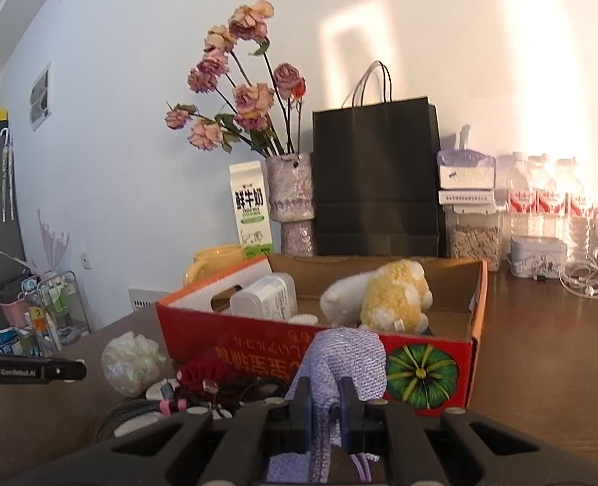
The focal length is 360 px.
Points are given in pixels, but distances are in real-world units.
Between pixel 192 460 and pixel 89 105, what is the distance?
1.735 metres

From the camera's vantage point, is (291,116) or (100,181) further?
(100,181)

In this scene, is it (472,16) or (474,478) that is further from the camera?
(472,16)

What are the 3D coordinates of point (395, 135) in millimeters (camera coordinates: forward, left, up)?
(645, -180, 210)

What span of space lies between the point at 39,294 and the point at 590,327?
209.1 centimetres

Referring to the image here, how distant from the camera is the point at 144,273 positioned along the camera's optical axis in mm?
1315

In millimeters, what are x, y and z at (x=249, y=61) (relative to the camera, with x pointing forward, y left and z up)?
(893, 142, 509)

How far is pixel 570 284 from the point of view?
468 mm

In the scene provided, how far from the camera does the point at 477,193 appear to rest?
54.3cm

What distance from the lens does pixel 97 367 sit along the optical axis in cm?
39.1

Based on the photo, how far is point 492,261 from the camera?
0.583 meters

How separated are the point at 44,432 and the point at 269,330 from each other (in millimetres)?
265

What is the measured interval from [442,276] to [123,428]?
0.400 m

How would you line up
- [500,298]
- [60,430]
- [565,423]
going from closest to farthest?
[565,423] → [60,430] → [500,298]

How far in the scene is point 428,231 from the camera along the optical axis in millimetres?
638

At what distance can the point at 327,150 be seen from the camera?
0.726m

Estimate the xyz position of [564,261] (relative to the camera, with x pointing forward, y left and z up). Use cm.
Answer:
(50.4, -46.7, -1.4)

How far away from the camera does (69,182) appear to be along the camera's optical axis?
1544 millimetres

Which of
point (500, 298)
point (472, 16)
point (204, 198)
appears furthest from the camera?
point (204, 198)

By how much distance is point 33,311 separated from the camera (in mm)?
1592

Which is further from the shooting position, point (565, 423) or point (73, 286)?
point (73, 286)

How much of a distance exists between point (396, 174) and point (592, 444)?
0.569 m

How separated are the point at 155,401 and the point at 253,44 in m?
0.919
